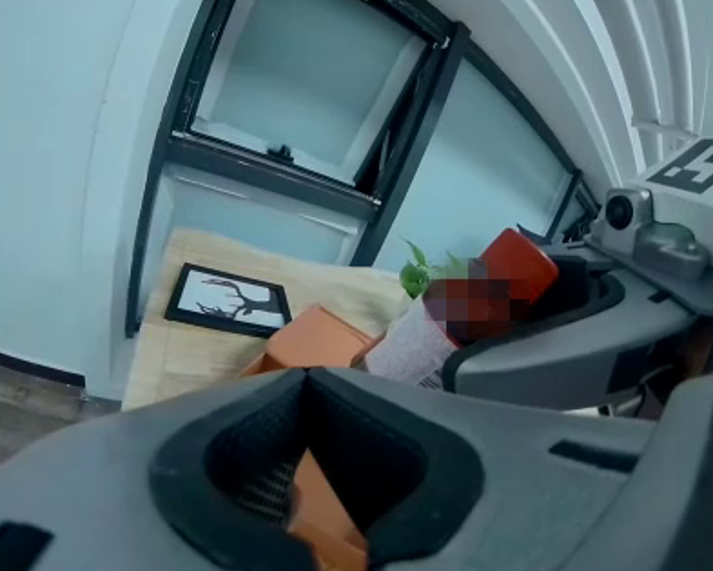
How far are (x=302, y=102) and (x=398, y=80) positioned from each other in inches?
17.71

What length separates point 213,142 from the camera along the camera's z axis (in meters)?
0.76

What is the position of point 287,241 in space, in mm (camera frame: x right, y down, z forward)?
(-289, -181, 1119)

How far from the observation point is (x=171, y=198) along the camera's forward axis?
0.80 metres

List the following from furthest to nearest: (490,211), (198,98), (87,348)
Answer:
(490,211), (198,98), (87,348)

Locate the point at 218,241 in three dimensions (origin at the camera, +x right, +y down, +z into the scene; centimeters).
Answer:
(-33.1, -9.9, 59.8)

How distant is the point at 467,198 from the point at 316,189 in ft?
3.03

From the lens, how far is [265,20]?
0.66 m

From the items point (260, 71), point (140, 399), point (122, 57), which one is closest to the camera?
point (140, 399)

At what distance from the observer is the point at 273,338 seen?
308 mm

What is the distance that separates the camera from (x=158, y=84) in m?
0.43

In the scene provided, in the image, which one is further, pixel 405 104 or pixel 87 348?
pixel 405 104

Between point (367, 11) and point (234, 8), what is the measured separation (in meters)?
0.52

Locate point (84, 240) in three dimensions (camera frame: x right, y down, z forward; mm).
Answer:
(-654, -85, 459)

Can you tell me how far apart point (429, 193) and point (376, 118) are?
450 millimetres

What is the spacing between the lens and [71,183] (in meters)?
0.39

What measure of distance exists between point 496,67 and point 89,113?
5.365 feet

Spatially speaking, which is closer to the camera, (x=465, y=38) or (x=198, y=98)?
(x=198, y=98)

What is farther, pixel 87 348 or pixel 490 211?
pixel 490 211

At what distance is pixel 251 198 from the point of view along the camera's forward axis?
931mm

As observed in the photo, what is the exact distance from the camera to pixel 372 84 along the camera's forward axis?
97.8 cm

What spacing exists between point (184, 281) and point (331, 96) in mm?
967

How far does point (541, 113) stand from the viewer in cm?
133.1
